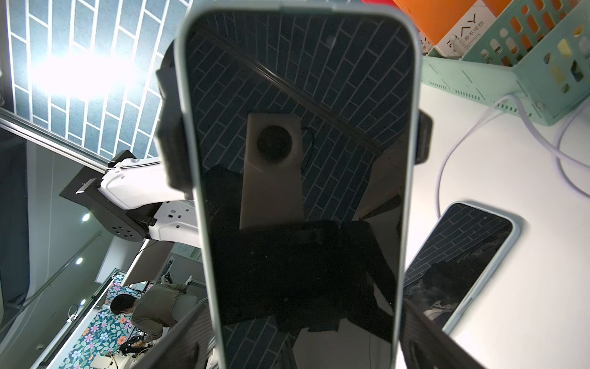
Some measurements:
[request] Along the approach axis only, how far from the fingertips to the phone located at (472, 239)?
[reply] Roughly 12.5 cm.
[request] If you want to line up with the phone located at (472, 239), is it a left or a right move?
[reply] Right.
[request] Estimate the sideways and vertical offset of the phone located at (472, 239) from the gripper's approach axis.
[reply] 19.8 cm right and 6.3 cm down.
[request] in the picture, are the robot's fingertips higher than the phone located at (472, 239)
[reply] No.
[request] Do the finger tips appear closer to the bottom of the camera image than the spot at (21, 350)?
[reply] No.
